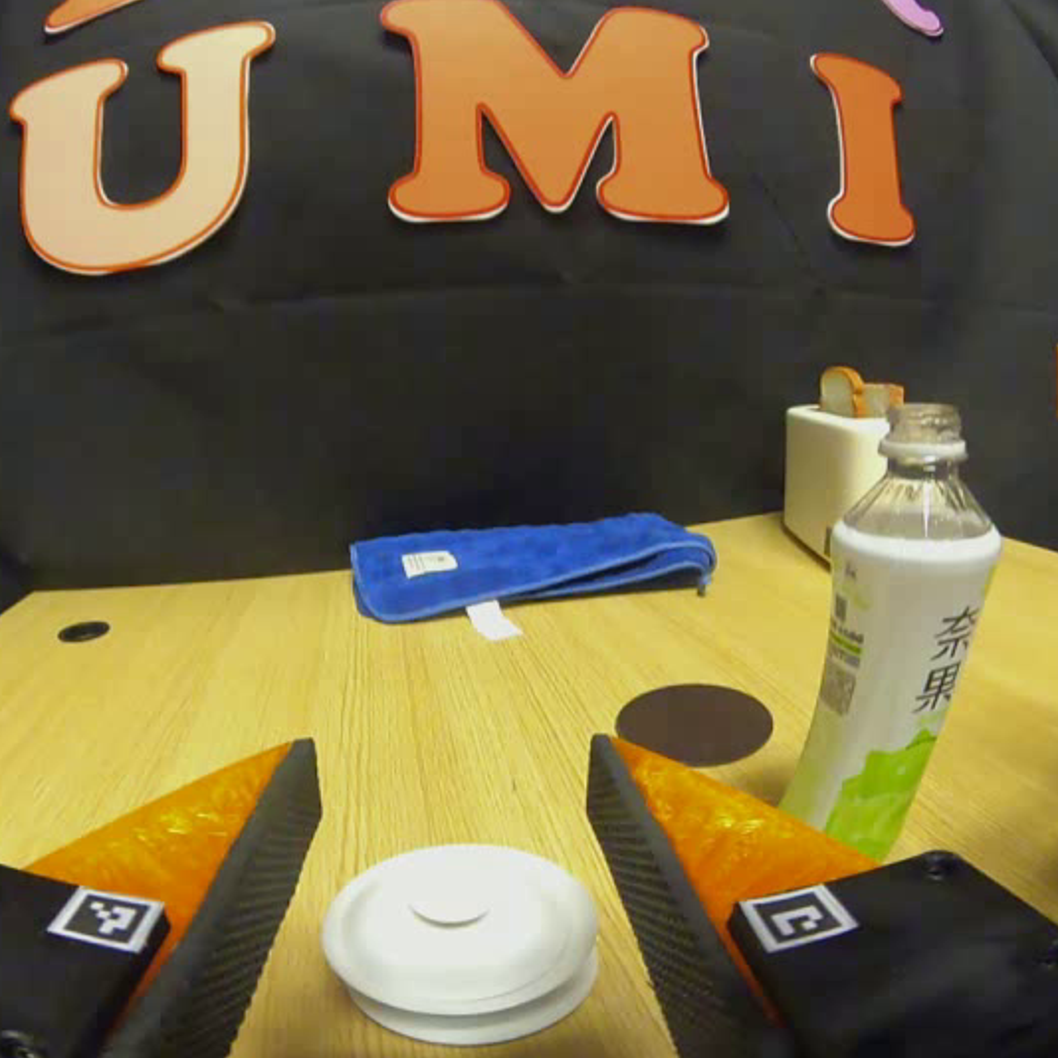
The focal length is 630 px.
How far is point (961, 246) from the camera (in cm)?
54.8
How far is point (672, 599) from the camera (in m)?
0.540
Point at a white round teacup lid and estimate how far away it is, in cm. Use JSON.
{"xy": [462, 940], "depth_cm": 13.6}
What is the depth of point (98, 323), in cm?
54.3
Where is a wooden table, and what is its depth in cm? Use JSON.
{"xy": [169, 712], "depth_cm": 39.5}
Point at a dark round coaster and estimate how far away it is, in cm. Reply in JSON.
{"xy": [694, 724], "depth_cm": 34.0}
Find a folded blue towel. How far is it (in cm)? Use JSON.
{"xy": [531, 561], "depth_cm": 60.3}
